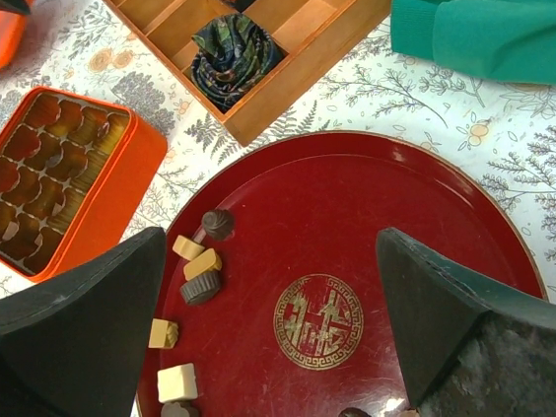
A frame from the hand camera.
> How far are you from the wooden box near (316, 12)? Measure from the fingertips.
14.3 in
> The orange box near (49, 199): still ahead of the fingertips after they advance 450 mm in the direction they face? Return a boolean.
False
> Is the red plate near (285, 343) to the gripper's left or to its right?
Right
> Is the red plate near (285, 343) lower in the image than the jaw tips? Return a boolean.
True
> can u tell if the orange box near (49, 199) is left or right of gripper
Left
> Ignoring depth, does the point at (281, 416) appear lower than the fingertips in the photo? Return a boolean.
True
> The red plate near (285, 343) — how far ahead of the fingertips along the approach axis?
1.3 in
